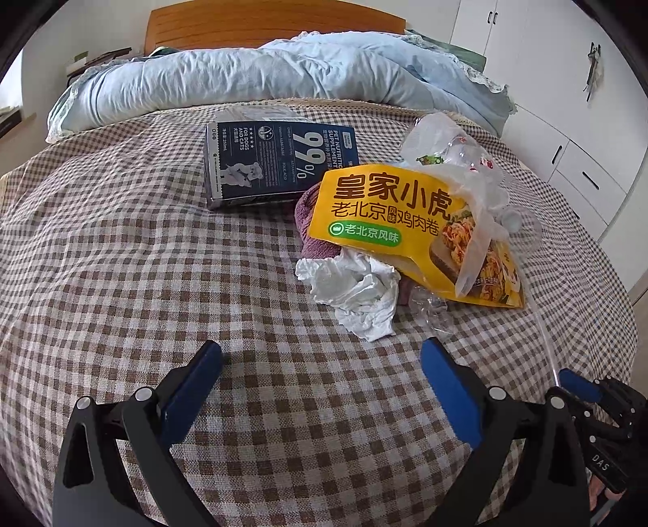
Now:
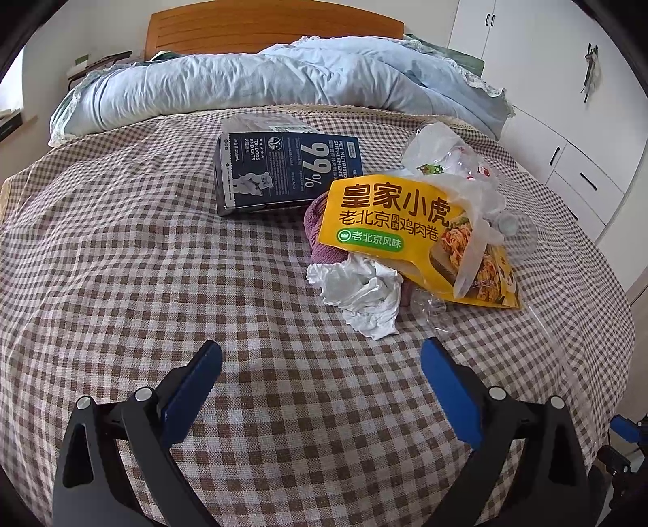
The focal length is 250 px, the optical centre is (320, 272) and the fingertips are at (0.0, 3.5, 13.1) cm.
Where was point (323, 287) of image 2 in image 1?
[313, 284]
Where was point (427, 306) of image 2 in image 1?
[426, 305]
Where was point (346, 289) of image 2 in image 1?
[339, 286]
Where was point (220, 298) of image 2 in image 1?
[203, 295]
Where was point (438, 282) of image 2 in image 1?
[438, 280]
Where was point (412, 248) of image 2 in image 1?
[410, 242]
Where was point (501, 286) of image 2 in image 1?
[505, 285]
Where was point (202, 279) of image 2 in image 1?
[186, 275]
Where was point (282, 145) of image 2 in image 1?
[273, 134]
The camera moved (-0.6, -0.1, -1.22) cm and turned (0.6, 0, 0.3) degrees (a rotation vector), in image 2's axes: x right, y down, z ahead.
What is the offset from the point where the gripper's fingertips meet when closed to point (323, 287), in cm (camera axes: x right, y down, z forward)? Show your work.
Same point in image 1: (313, 284)
Lens distortion: small
With the camera's turn undone = (313, 284) rotated by (-0.6, 0, -0.3) degrees = (313, 287)
Disparity in x = 313 - 323 = -10 px
Pixels from centre = 313 - 320 = -7 px
Depth = (focal length * move right - pixels from centre * move ahead) / disparity = (250 * (-0.6) - (-7) * (-1.22)) / (-10) = (-150 - 8.54) / (-10) = -158.54 / (-10) = 15.9 cm
Right of the camera = (x - centre x) * depth / focal length = (323 - 320) * 15.9 / 250 = 0.2 cm
Down from the camera = (y - centre y) * depth / focal length = (287 - 272) * 15.9 / 250 = 1.0 cm
From the fingertips = (right, down, depth) - fingertips = (0.2, 1.0, 15.9) - (0.0, 3.5, 13.1) = (0.2, -2.5, 2.8) cm
Would closing now pinch that exact spot? no
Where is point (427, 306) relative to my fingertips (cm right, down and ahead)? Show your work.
Same point in image 1: (426, 305)
Lens distortion: small
With the camera's turn undone = (426, 305) rotated by (-0.6, 0, -0.3) degrees = (426, 307)
Disparity in x = 426 - 427 = -1 px, too small to triangulate
Depth: about 17.6 cm
Right of the camera: about 8.1 cm
Down from the camera: about 2.6 cm
From the fingertips = (right, down, depth) - fingertips = (8.1, 2.6, 17.6) - (0.0, 3.5, 13.1) = (8.1, -0.9, 4.5) cm
Would closing now pinch that exact spot? no
